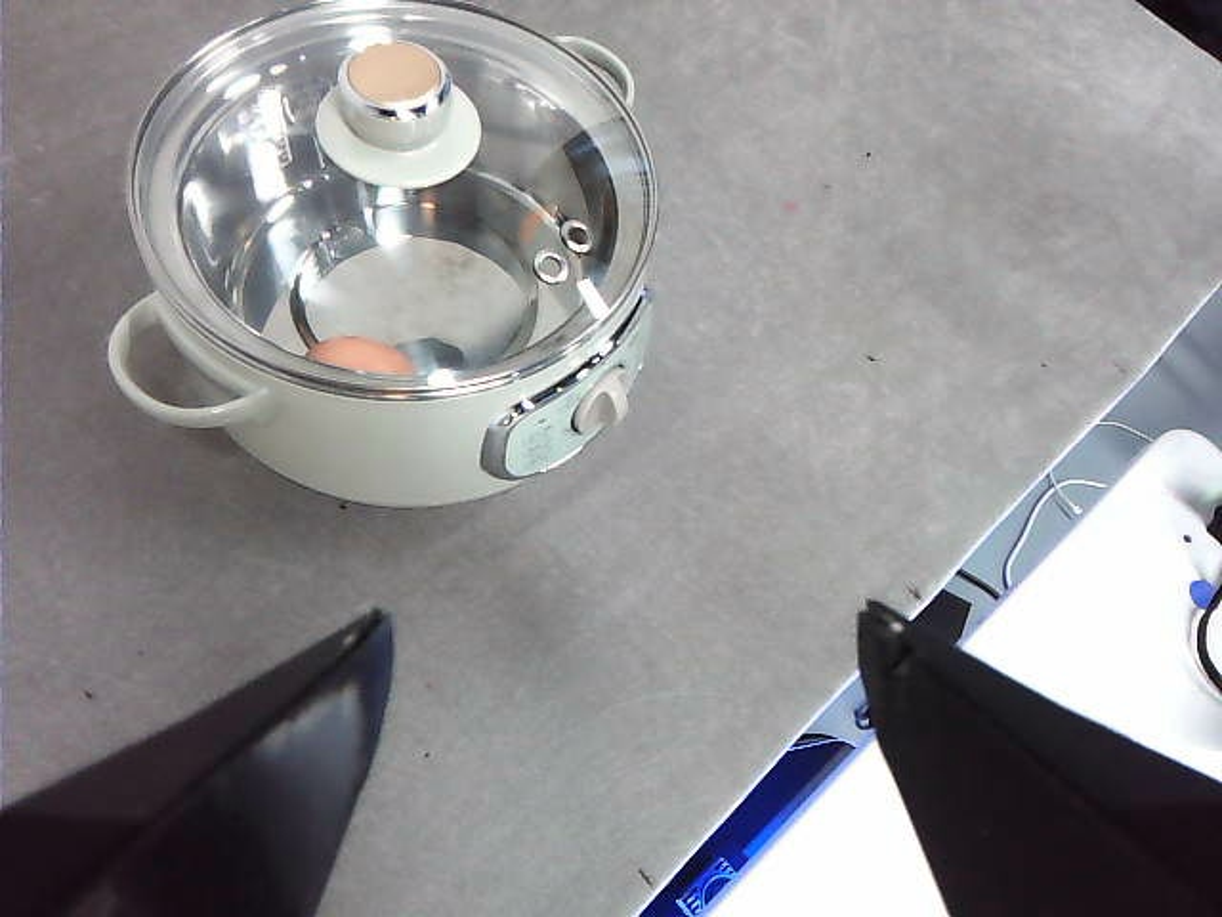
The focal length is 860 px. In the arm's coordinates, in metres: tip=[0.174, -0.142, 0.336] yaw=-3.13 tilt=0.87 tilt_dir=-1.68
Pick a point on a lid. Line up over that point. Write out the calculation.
Lid: at (426, 144)
Spot straight below the gripper: (537, 847)
Error right in the picture ≈ -0.064 m
Error up in the picture ≈ 0.254 m
Picture right, in the arm's axes = (cos(yaw), sin(yaw)) = (cos(-3.13), sin(-3.13)) = (-1.000, -0.012)
Picture up, in the arm's axes = (-sin(yaw), cos(yaw)) = (0.012, -1.000)
Move = error right * picture right + error up * picture up = -0.064 * (-1.000, -0.012) + 0.254 * (0.012, -1.000) = (0.067, -0.253) m
Target = tip + move = (0.174, -0.142) + (0.067, -0.253) = (0.241, -0.395) m
Length of the move = sqrt(0.067^2 + (-0.253)^2) = 0.262 m
Lined up to begin with (within 0.02 m)? 0.262 >= 0.02, so no
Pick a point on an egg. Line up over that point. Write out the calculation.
Egg: at (363, 354)
Spot straight below the gripper: (537, 847)
Error right in the picture ≈ -0.096 m
Error up in the picture ≈ 0.208 m
Picture right, in the arm's axes = (cos(yaw), sin(yaw)) = (cos(-3.13), sin(-3.13)) = (-1.000, -0.012)
Picture up, in the arm's axes = (-sin(yaw), cos(yaw)) = (0.012, -1.000)
Move = error right * picture right + error up * picture up = -0.096 * (-1.000, -0.012) + 0.208 * (0.012, -1.000) = (0.098, -0.207) m
Target = tip + move = (0.174, -0.142) + (0.098, -0.207) = (0.272, -0.349) m
Length of the move = sqrt(0.098^2 + (-0.207)^2) = 0.229 m
Lined up to begin with (within 0.02 m)? 0.229 >= 0.02, so no
